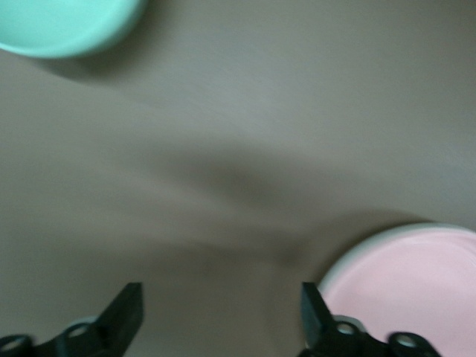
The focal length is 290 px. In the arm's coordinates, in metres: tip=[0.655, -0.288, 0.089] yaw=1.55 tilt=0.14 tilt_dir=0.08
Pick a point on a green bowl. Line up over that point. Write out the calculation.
Green bowl: at (59, 27)
Spot straight below the gripper: (227, 227)
Gap right in the image ≈ -0.116 m
Gap up in the image ≈ 0.163 m
Image right, in the arm's axes = (cos(yaw), sin(yaw)) = (cos(1.55), sin(1.55)) = (0.021, 1.000)
Image up, in the arm's axes = (-sin(yaw), cos(yaw)) = (-1.000, 0.021)
Move = gap right * image right + gap up * image up = -0.116 * (0.021, 1.000) + 0.163 * (-1.000, 0.021) = (-0.165, -0.113) m
Target = tip + move = (0.655, -0.288) + (-0.165, -0.113) = (0.490, -0.401) m
Length of the move = sqrt((-0.165)^2 + (-0.113)^2) = 0.200 m
Already lined up (within 0.02 m)? 0.200 >= 0.02, so no
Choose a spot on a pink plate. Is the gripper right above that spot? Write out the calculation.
Pink plate: at (416, 291)
Spot straight below the gripper: (227, 227)
Gap right in the image ≈ 0.171 m
Gap up in the image ≈ -0.063 m
Image right, in the arm's axes = (cos(yaw), sin(yaw)) = (cos(1.55), sin(1.55)) = (0.021, 1.000)
Image up, in the arm's axes = (-sin(yaw), cos(yaw)) = (-1.000, 0.021)
Move = gap right * image right + gap up * image up = 0.171 * (0.021, 1.000) + (-0.063) * (-1.000, 0.021) = (0.067, 0.170) m
Target = tip + move = (0.655, -0.288) + (0.067, 0.170) = (0.722, -0.118) m
Length of the move = sqrt(0.067^2 + 0.170^2) = 0.183 m
Lined up (within 0.02 m)? 0.183 >= 0.02, so no
